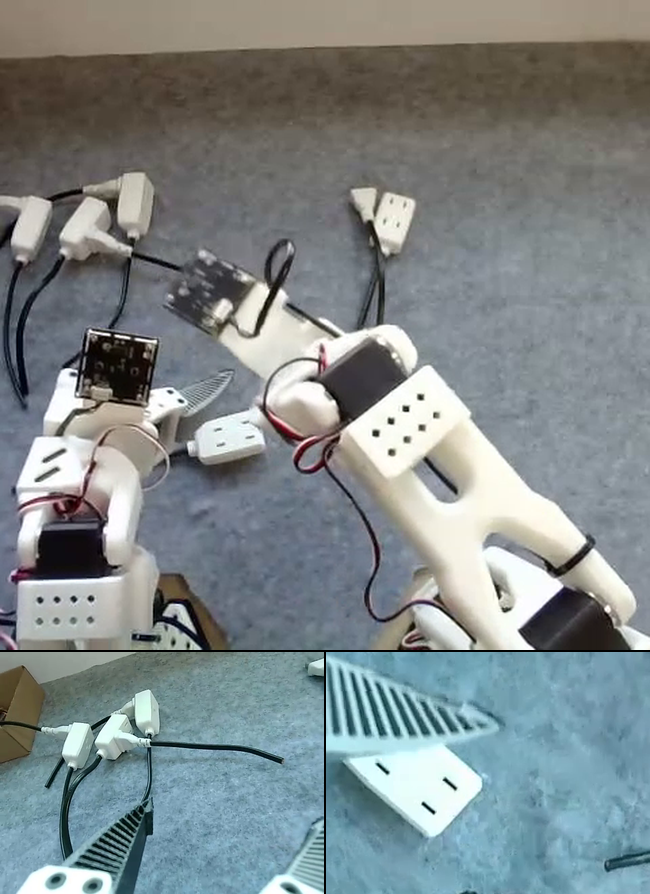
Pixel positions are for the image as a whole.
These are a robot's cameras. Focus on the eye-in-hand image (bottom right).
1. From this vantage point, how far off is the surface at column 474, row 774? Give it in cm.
About 19.9 centimeters.
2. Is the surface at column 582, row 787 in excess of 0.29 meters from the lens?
No.
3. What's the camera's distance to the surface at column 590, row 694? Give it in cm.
About 22.3 centimeters.
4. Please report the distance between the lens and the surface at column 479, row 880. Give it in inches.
About 8.4 inches.
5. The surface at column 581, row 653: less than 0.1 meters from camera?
No.
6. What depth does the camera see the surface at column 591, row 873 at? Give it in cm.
About 21.7 centimeters.
